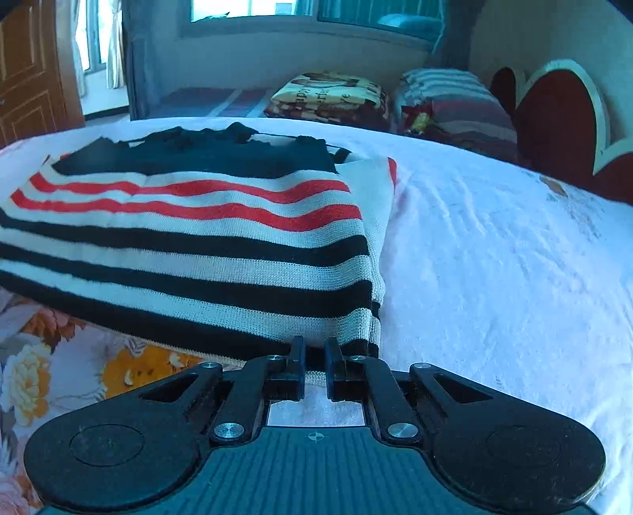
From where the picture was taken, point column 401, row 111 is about 114.6 centimetres away.
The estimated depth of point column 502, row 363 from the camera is 17.1 centimetres.
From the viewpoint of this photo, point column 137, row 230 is 20.5 centimetres away.
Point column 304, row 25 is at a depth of 124.7 centimetres.
